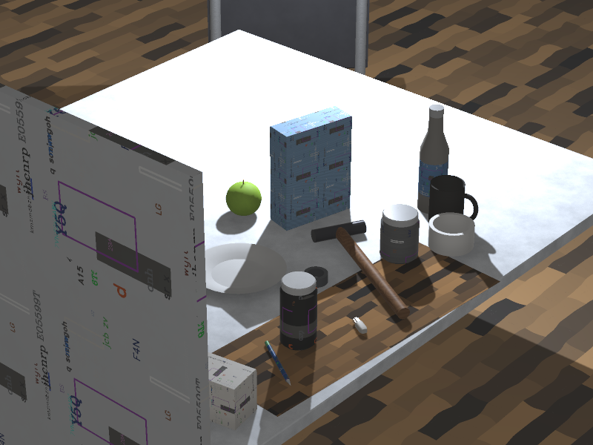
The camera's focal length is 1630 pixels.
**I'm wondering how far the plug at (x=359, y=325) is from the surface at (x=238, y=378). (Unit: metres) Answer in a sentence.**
It's about 0.35 m.

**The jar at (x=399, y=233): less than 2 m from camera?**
Nope

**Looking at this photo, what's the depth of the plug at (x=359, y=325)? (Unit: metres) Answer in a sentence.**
I'd estimate 3.00 m.

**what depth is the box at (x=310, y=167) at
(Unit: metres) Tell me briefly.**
Depth: 3.28 m.

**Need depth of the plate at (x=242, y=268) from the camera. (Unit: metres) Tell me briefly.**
3.19 m or so.

